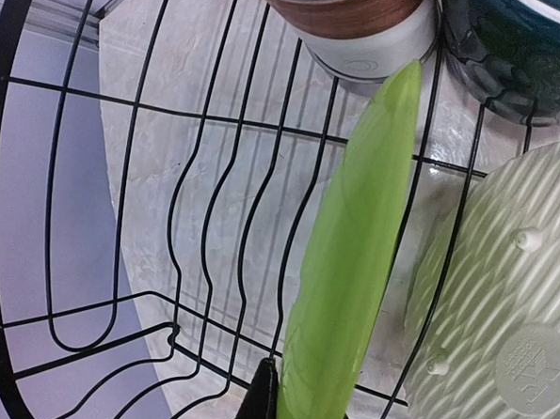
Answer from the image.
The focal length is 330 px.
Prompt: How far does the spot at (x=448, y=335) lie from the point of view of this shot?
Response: ~0.128 metres.

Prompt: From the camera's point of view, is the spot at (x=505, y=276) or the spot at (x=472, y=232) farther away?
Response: The spot at (x=472, y=232).

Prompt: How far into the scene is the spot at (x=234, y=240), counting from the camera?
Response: ~0.228 metres.

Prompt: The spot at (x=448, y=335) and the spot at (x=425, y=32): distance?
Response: ~0.133 metres.

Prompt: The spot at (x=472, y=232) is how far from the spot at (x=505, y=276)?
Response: ~0.030 metres.

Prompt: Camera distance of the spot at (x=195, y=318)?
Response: ~0.250 metres.

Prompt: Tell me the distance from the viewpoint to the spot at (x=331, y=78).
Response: ~0.191 metres.

